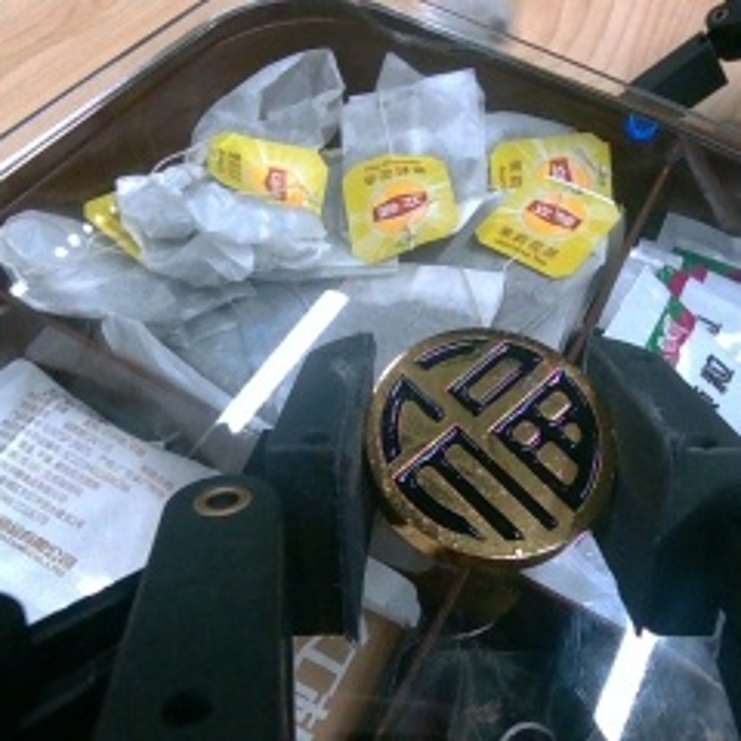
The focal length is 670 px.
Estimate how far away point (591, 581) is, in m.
0.12
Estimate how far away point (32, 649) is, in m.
0.06
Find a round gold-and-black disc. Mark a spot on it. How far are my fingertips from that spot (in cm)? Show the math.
Where the fingertips would meet: pixel (473, 415), depth: about 11.4 cm
Round gold-and-black disc: pixel (486, 439), depth: about 8.8 cm
Forward = object depth - fingertip depth = 8.8 - 11.4 = -2.6 cm
Right of the fingertips: about 0.0 cm
Down from the fingertips: about 0.2 cm
Distance = sqrt(forward^2 + right^2 + down^2) = sqrt((-2.6)^2 + 0.0^2 + 0.2^2) = 2.6 cm
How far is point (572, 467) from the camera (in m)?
0.09
